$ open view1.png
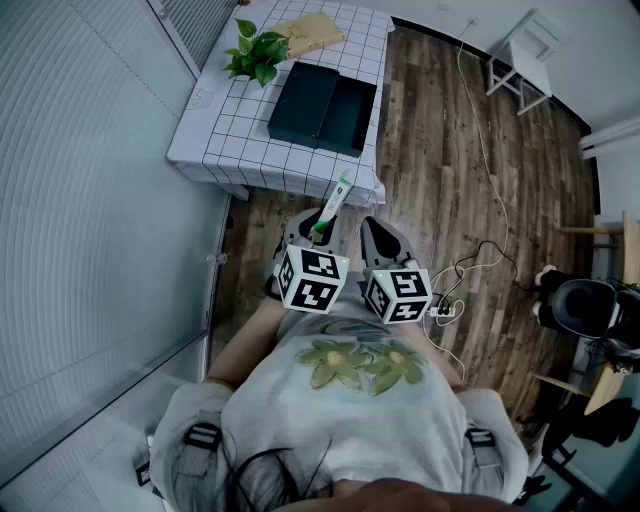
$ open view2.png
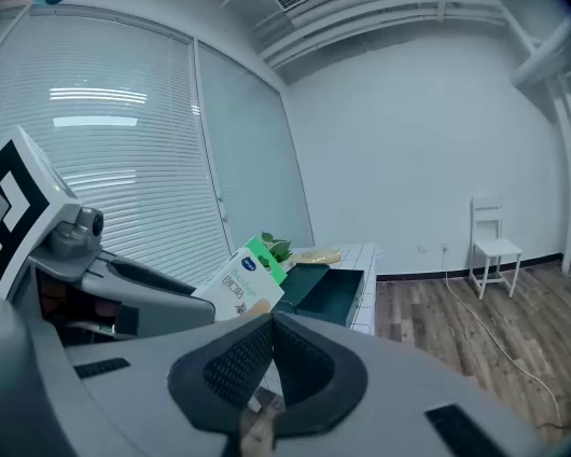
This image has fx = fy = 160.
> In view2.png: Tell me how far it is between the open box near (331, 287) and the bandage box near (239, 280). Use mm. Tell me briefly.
The distance is about 501 millimetres.
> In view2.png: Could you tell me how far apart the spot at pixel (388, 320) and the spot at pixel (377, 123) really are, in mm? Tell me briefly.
Close to 1907 millimetres.
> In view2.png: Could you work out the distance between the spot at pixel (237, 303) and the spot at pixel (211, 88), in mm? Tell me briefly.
Looks like 1255 millimetres.
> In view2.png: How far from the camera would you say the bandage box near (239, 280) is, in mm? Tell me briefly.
Around 148 millimetres.
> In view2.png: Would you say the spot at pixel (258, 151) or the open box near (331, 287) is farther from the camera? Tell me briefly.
My answer is the spot at pixel (258, 151).
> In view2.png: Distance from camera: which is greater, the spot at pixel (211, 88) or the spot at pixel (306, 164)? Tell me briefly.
That's the spot at pixel (306, 164).
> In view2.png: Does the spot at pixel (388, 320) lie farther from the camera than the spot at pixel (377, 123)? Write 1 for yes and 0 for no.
0
